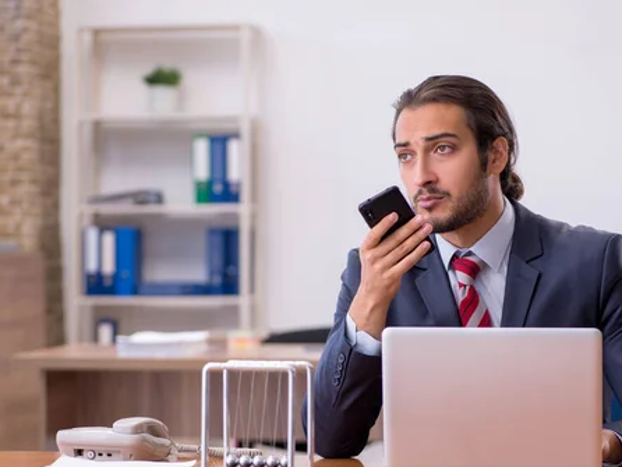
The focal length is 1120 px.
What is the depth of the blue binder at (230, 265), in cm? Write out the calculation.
Edge pixels: (231, 228), (231, 294)
True size across the line of sight ~ 33.4 cm
Apparent size = 294 - 228 = 66 px
Depth = focal length * true size / apparent size = 1120 * 33.4 / 66 = 566.8 cm
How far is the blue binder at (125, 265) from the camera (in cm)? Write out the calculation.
Edge pixels: (128, 226), (126, 295)
True size across the line of sight ~ 34.6 cm
Apparent size = sqrt((128 - 126)**2 + (295 - 226)**2) = 69 px
Depth = focal length * true size / apparent size = 1120 * 34.6 / 69 = 561.6 cm
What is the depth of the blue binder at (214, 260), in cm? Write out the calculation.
Edge pixels: (216, 227), (216, 294)
True size across the line of sight ~ 33.1 cm
Apparent size = 294 - 227 = 67 px
Depth = focal length * true size / apparent size = 1120 * 33.1 / 67 = 553.3 cm
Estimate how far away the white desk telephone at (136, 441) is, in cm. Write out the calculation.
Edge pixels: (56, 446), (199, 446)
True size across the line of sight ~ 22.3 cm
Apparent size = 199 - 56 = 143 px
Depth = focal length * true size / apparent size = 1120 * 22.3 / 143 = 174.7 cm
